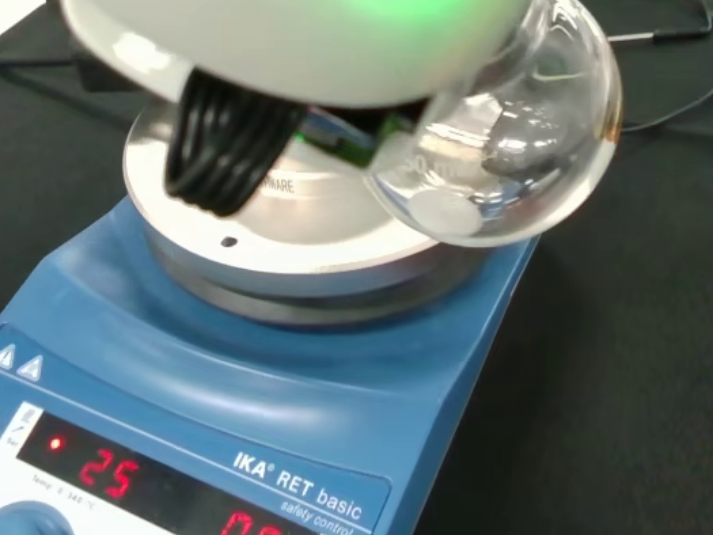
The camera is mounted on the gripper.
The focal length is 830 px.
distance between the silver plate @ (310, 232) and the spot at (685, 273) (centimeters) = 18.5
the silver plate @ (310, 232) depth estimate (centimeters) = 26.2
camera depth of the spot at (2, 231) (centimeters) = 40.9
